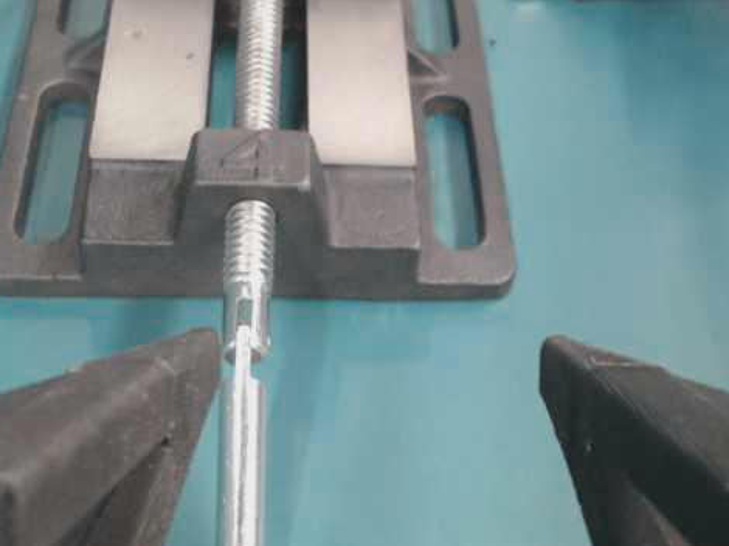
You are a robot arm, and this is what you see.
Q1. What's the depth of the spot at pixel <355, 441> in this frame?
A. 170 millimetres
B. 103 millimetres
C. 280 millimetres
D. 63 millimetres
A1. C.

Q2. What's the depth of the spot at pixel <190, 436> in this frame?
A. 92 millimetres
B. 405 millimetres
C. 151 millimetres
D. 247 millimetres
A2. C.

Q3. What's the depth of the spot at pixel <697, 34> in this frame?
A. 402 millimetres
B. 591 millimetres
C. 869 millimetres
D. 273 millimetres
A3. A.

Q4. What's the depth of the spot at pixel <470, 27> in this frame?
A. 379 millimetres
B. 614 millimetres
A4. A.

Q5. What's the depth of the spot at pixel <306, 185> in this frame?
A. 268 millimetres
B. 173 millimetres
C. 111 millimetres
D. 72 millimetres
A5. A.

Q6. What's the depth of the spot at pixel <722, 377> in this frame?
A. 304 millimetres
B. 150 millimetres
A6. A.

